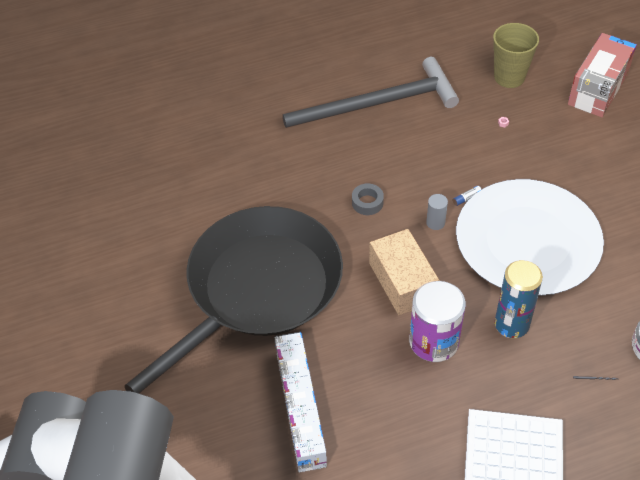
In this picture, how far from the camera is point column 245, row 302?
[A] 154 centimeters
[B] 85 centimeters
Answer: A
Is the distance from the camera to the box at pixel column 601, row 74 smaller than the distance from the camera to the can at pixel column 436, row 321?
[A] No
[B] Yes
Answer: A
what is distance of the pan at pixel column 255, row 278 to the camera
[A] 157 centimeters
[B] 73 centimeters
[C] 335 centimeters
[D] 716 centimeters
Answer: A
